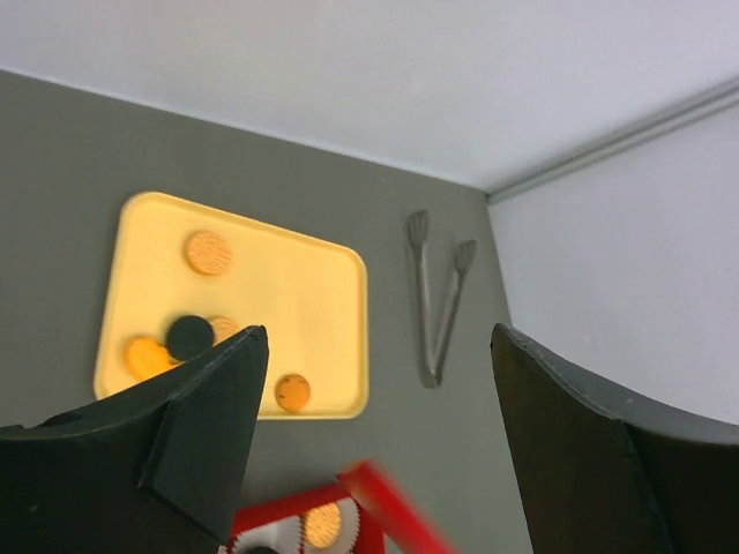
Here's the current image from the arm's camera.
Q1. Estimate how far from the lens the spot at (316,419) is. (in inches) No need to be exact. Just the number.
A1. 21

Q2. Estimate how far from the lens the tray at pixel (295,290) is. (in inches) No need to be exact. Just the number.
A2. 22

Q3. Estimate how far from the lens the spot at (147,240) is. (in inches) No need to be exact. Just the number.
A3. 18

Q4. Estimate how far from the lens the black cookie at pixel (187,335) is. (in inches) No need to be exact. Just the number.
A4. 17

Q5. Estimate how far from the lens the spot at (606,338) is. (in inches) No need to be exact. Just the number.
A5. 31

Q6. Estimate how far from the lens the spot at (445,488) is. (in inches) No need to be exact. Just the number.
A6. 25

